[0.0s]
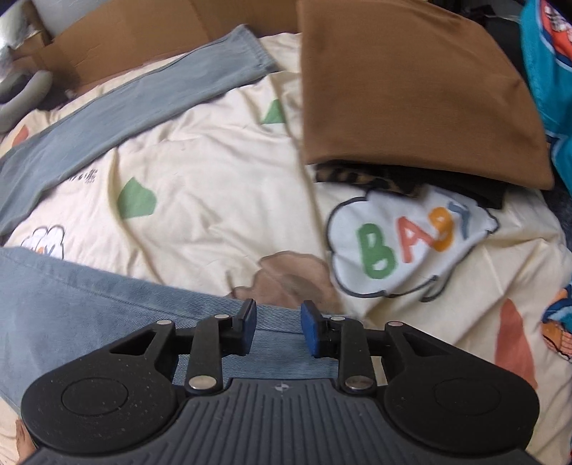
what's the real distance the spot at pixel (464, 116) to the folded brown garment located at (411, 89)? 5.6 centimeters
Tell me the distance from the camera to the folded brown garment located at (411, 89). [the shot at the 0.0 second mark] 18.8 centimeters
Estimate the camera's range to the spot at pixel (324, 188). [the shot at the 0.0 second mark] 23.7 centimeters
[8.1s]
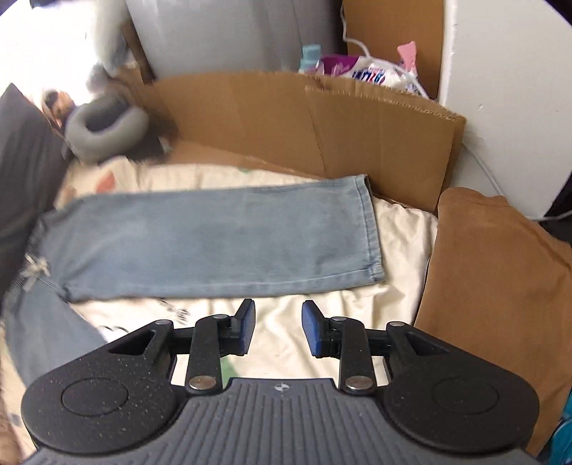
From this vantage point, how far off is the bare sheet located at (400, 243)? 40.4 centimeters
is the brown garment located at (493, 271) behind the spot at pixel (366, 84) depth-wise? no
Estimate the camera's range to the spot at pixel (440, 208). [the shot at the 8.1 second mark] 30.8 centimeters
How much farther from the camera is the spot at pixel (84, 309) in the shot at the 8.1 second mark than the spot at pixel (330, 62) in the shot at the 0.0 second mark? 24.6 centimeters
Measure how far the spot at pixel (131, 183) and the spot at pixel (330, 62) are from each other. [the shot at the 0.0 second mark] 26.6 centimeters
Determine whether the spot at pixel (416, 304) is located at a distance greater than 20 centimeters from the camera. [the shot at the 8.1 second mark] yes
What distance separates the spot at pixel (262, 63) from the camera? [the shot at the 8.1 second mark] 46.2 centimeters
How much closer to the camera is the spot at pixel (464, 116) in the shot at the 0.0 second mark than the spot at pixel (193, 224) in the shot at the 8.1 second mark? 33.4 centimeters
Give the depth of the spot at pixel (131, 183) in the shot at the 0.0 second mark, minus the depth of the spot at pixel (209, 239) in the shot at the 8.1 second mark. -19.6 centimeters
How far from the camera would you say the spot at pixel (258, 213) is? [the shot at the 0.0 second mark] 23.8 centimeters
